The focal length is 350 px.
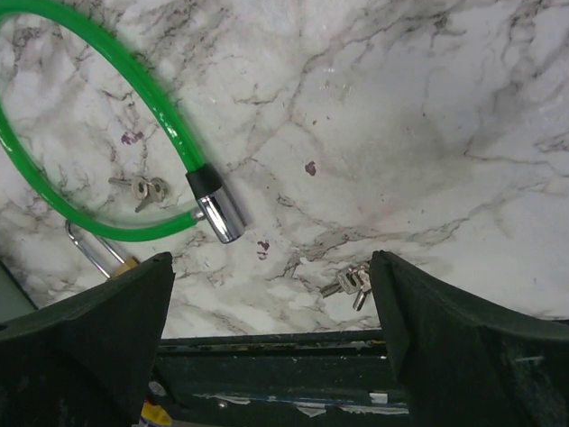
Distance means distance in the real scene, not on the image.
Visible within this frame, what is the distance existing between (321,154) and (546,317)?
173 millimetres

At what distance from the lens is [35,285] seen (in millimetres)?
473

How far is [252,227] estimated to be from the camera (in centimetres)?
27.1

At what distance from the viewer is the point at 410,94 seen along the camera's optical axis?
7.22 inches

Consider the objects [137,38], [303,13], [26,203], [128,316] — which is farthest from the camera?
[26,203]

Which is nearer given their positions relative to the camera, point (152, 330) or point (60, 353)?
point (60, 353)

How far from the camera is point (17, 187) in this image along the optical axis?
37.0cm

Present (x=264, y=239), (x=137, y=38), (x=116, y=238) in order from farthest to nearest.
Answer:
(x=116, y=238) > (x=264, y=239) > (x=137, y=38)

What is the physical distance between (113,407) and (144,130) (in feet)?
0.694

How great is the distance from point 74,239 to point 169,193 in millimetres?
157

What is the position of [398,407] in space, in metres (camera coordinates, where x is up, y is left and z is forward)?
(-0.173, -0.101, 0.310)

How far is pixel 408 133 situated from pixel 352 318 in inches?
6.08

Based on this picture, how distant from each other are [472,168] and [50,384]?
0.199 meters

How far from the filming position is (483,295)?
0.225 meters

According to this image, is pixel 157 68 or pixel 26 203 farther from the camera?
pixel 26 203

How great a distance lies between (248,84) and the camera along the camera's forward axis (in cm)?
21.5

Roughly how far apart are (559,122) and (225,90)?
0.592 feet

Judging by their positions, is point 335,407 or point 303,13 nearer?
point 303,13

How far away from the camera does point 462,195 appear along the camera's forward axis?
0.652 ft

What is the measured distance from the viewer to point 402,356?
11.4 cm

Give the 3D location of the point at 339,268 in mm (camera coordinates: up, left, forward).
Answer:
(-41, -40, 260)

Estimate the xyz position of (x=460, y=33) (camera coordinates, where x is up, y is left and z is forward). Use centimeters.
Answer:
(8.4, -8.2, 16.2)

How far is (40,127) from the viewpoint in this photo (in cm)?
30.8
